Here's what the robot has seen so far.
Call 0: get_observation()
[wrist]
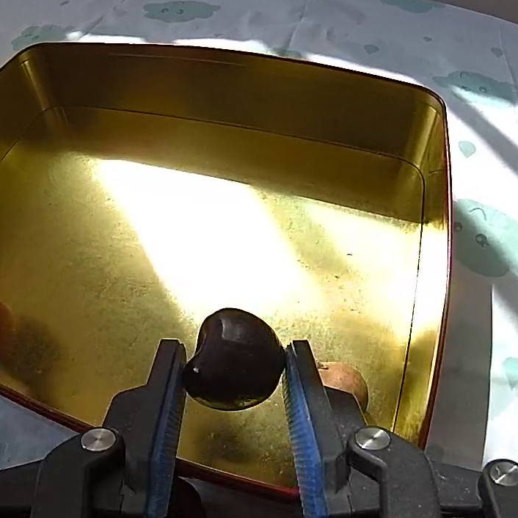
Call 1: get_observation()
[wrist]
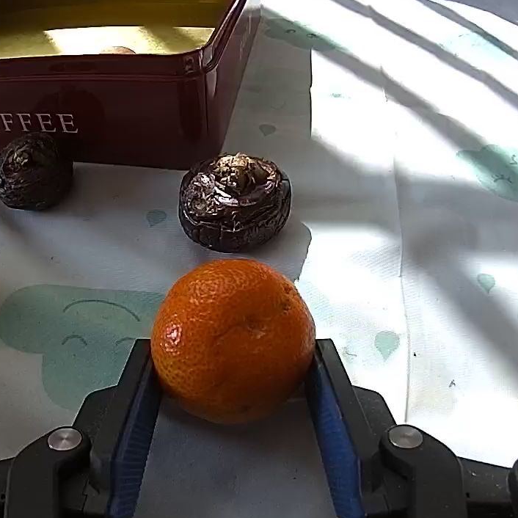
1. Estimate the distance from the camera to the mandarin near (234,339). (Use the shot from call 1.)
3.9 inches
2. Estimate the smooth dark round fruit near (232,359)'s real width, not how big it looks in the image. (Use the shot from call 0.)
0.9 inches
